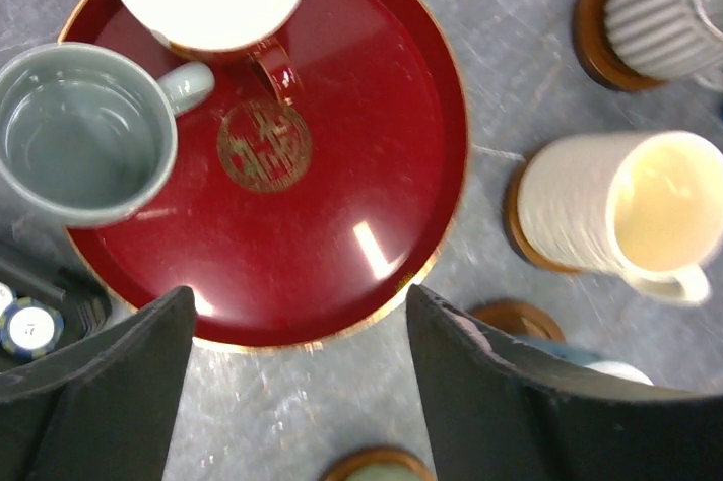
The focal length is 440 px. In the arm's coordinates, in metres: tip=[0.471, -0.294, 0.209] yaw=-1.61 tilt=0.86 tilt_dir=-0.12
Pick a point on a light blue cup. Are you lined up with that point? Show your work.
Light blue cup: pixel (77, 114)
Going straight down, the gripper lands at: (279, 256)
Error right in the image ≈ -0.126 m
Error up in the image ≈ 0.094 m
Image right, in the arm's axes = (cos(yaw), sin(yaw)) = (cos(-1.61), sin(-1.61)) = (-0.039, -0.999)
Image up, in the arm's axes = (-sin(yaw), cos(yaw)) = (0.999, -0.039)
Move = error right × image right + error up × image up = -0.126 × (-0.039, -0.999) + 0.094 × (0.999, -0.039) = (0.099, 0.122) m
New position = tip + move = (0.471, -0.294) + (0.099, 0.122) = (0.570, -0.172) m
Length of the move = √(0.099² + 0.122²) = 0.157 m
Lined up (within 0.02 m)? 0.157 ≥ 0.02, so no
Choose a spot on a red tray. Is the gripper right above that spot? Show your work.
Red tray: pixel (292, 222)
Going straight down, the gripper lands at: (279, 256)
Error right in the image ≈ 0.010 m
Error up in the image ≈ 0.026 m
Image right, in the arm's axes = (cos(yaw), sin(yaw)) = (cos(-1.61), sin(-1.61)) = (-0.039, -0.999)
Image up, in the arm's axes = (-sin(yaw), cos(yaw)) = (0.999, -0.039)
Move = error right × image right + error up × image up = 0.010 × (-0.039, -0.999) + 0.026 × (0.999, -0.039) = (0.026, -0.011) m
New position = tip + move = (0.471, -0.294) + (0.026, -0.011) = (0.497, -0.305) m
Length of the move = √(0.026² + (-0.011)²) = 0.028 m
Lined up (within 0.02 m)? 0.028 ≥ 0.02, so no
